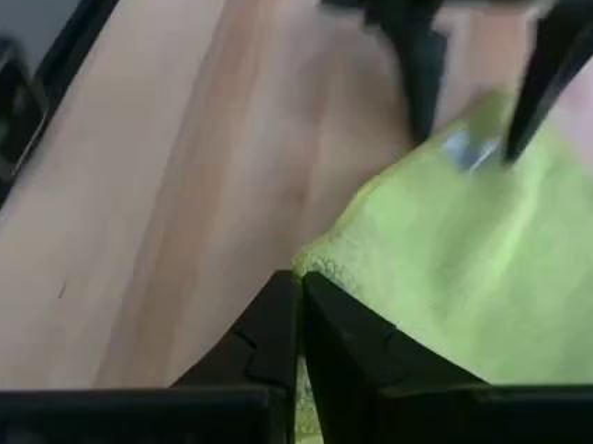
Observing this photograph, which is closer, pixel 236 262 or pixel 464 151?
pixel 236 262

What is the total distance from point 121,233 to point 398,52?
17.4cm

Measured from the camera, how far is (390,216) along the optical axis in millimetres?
226

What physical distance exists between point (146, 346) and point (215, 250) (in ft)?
0.175

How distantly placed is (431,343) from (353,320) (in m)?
0.142

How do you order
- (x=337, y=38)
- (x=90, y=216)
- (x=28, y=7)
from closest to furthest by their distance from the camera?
(x=90, y=216), (x=28, y=7), (x=337, y=38)

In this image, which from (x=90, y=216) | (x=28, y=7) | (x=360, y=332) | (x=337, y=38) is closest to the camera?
(x=360, y=332)

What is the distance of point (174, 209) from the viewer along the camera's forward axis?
0.725ft

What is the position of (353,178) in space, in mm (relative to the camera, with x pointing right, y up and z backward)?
(31, 24, -252)

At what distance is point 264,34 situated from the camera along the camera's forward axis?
28.7cm

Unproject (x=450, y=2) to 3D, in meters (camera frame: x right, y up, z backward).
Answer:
(0.081, 0.116, -0.242)

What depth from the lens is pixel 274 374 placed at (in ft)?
0.202

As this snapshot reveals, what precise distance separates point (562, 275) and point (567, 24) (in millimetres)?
121

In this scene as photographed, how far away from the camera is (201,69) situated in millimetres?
264

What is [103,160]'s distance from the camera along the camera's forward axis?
22.4 cm

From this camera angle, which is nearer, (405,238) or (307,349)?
(307,349)

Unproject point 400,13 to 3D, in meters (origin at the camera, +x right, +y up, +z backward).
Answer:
(0.055, 0.110, -0.241)

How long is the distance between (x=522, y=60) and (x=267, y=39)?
7.26 inches

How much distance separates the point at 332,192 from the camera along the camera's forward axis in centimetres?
24.6

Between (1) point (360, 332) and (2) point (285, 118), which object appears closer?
(1) point (360, 332)

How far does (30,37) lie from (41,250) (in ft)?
0.427

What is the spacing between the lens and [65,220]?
20.6 cm

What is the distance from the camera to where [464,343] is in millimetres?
214
